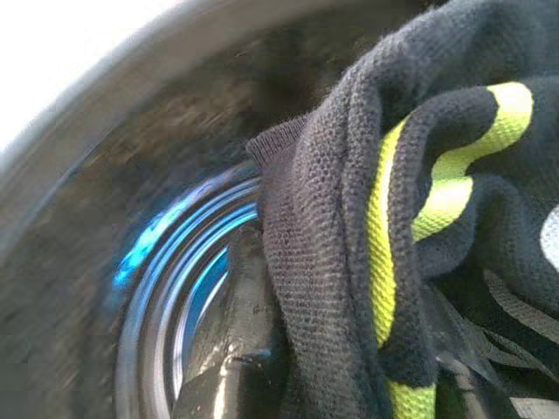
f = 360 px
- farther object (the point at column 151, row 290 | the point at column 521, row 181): the point at column 151, row 290
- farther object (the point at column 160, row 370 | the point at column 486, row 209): the point at column 160, row 370
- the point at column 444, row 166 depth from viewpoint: 6.7 cm
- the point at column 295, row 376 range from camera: 5.9 cm
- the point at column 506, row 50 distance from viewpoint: 6.4 cm
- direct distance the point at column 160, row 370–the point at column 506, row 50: 52.7 cm
